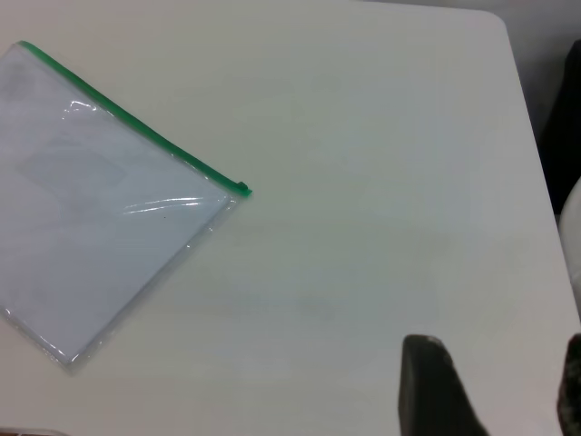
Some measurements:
Input: camera to the bag at (101,227) distance pls
Output: The z-distance from the camera to the bag at (101,227) is 49.4 cm.
Input: depth from camera for the point at (484,419)
Output: From the viewpoint of this photo, the point at (484,419) is 41.9 cm away.
Input: In this picture, how far from the camera is the point at (216,319)?
Output: The distance between the camera and the point at (216,319) comes out to 45.2 cm.
Input: what depth is the point at (195,420) at
Output: Looking through the camera, the point at (195,420) is about 40.8 cm away.
Input: Depth of the point at (471,368) from the viewer?
Output: The distance from the camera to the point at (471,368) is 43.9 cm.
Input: The point at (505,374) — depth?
Output: The point at (505,374) has a depth from the camera of 43.8 cm.
Input: is the camera less than 20 cm away from the point at (463,375)
Yes or no?
Output: No.
Input: I'd like to know the distance between the bag at (101,227) and the point at (195,420).
Output: The distance separating the bag at (101,227) and the point at (195,420) is roughly 19.2 cm.
